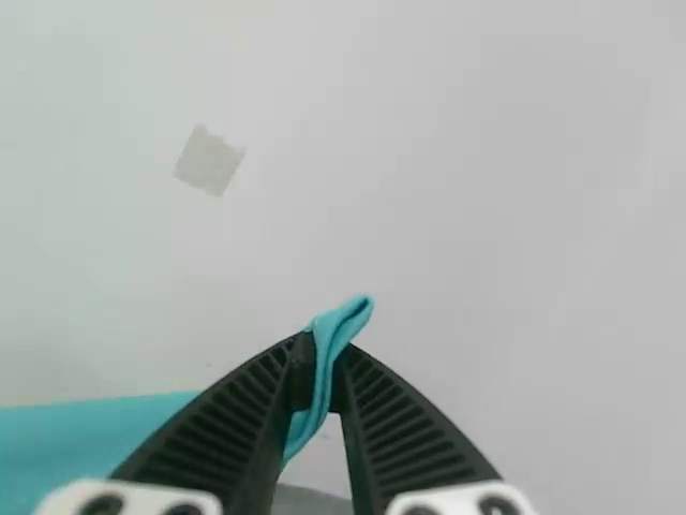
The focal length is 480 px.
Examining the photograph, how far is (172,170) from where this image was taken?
1.820 ft

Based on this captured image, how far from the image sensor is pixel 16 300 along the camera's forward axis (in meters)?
0.538

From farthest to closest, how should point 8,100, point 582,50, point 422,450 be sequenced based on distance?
point 582,50
point 8,100
point 422,450

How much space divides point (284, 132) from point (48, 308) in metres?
0.334

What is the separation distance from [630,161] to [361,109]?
0.323 m

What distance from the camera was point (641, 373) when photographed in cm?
63.5

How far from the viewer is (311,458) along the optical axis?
2.280 ft

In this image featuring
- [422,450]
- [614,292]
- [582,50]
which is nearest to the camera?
[422,450]

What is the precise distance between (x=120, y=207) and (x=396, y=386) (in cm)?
52.4

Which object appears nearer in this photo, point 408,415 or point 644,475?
point 408,415

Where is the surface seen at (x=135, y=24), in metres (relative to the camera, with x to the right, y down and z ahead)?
(-0.228, -0.245, 0.507)

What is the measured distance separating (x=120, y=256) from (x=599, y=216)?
57.1 centimetres

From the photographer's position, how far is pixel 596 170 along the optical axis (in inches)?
22.75

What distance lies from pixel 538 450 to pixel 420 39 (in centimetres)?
55.6

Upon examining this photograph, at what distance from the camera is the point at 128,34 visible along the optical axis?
50.6cm

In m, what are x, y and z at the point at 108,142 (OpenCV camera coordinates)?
(-0.265, -0.125, 0.526)

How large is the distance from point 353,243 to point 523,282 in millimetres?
221

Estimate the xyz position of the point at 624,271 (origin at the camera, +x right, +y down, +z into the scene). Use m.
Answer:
(0.337, 0.018, 0.605)

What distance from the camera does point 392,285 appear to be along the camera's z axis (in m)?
0.611

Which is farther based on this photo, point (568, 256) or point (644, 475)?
point (644, 475)

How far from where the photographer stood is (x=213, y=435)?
90 mm

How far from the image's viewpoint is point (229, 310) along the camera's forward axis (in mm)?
596
